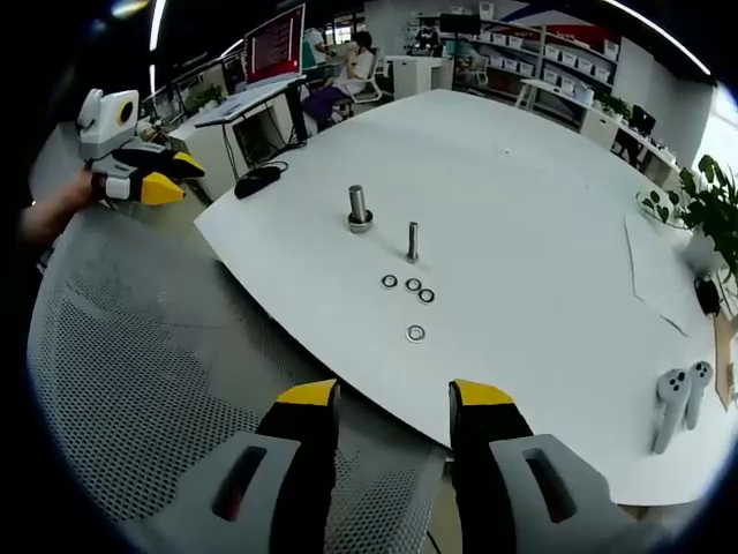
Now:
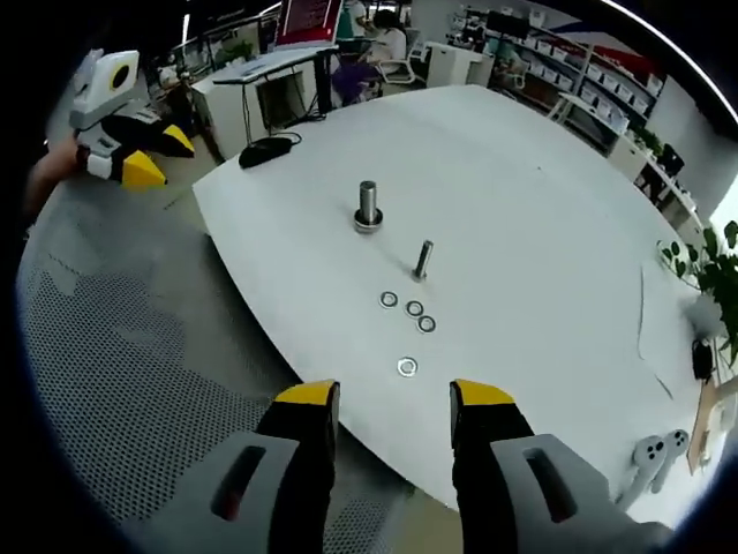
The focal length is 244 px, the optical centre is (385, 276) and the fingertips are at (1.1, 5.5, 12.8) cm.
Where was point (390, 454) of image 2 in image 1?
[413, 415]
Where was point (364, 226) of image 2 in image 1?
[358, 225]
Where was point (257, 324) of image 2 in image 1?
[276, 326]
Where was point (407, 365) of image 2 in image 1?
[415, 332]
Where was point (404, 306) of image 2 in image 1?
[403, 284]
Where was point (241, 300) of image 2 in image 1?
[259, 308]
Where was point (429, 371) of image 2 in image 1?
[435, 334]
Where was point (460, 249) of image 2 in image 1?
[445, 230]
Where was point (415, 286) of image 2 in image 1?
[411, 267]
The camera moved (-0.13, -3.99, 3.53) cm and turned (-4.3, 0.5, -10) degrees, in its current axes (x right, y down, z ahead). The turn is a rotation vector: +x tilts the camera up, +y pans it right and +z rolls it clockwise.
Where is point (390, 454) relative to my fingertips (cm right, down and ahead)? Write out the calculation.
In image 1: (413, 415)
Lens distortion: too large to triangulate
Estimated depth ≈ 17.6 cm
Right of the camera ≈ 0.4 cm
Down from the camera ≈ 15.9 cm
Offset = (right, down, depth) − fingertips = (0.4, 15.9, 17.6) − (1.1, 5.5, 12.8) = (-0.7, 10.4, 4.8) cm
Between the fingers? no
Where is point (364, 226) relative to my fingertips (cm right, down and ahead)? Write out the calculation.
In image 1: (358, 225)
Lens distortion: small
Without the rotation = (358, 225) rotated by (4.3, -0.5, 10) degrees = (366, 201)
Shift in y = 201 − 226 = -25 px
Pixels from centre = 201 − 276 = -75 px
Depth = (focal length × move down − pixels from centre × move ahead) / shift = (244 × (-3.99) − (-75) × 3.53) / (-25) = (-973.56 − (-264.75)) / (-25) = -708.81 / (-25) = 28.4 cm
Right of the camera = (x − centre x) × depth / focal length = (364 − 385) × 28.4 / 244 = -2.4 cm
Down from the camera = (y − centre y) × depth / focal length = (226 − 276) × 28.4 / 244 = -5.8 cm
Offset = (right, down, depth) − fingertips = (-2.4, -5.8, 28.4) − (1.1, 5.5, 12.8) = (-3.5, -11.3, 15.6) cm
Between the fingers? no
